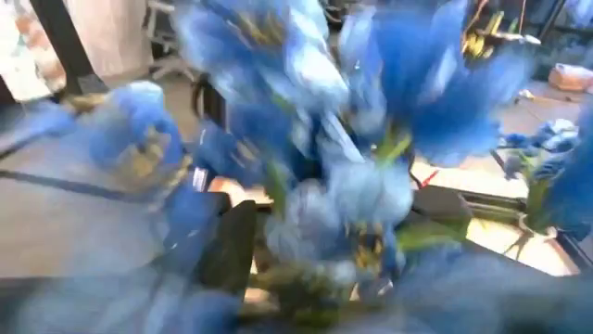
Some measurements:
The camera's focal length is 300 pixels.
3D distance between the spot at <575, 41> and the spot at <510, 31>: 4 ft
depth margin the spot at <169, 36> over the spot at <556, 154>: 9 ft
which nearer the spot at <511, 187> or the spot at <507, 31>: the spot at <511, 187>
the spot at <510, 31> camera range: 12 ft
